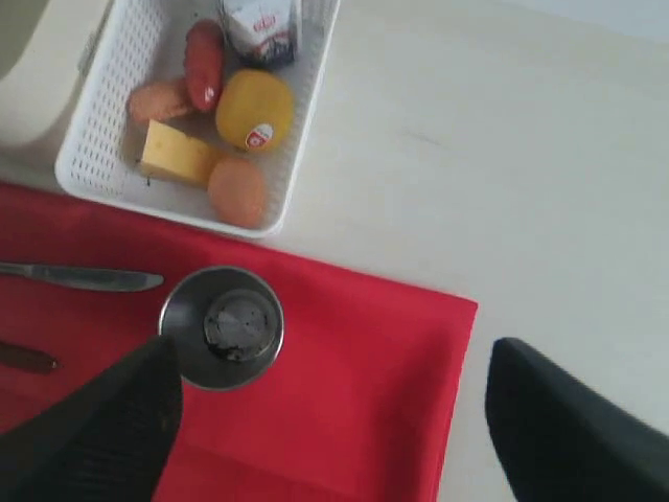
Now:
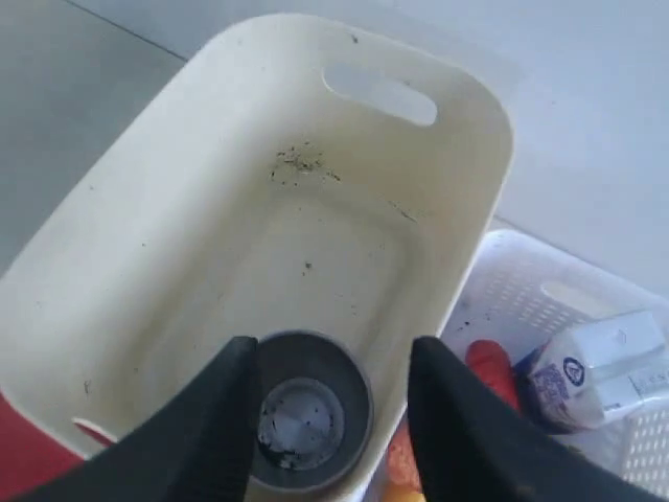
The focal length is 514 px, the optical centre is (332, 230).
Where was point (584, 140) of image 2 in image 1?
out of view
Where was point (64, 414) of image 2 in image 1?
out of view
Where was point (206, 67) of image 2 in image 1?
out of view
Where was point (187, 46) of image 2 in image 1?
out of view
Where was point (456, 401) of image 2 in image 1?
on the gripper
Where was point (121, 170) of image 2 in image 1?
out of view
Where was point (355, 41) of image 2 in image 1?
out of view
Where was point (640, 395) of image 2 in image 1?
out of view
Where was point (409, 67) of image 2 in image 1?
out of view
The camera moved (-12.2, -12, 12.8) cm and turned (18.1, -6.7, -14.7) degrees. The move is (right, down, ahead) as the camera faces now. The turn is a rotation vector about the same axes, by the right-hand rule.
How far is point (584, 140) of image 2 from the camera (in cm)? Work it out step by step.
In image 1: out of view, so can't triangulate
Depth ≈ 29.7 cm
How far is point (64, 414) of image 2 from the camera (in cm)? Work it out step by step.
In image 1: out of view, so can't triangulate
Depth ≈ 22.4 cm
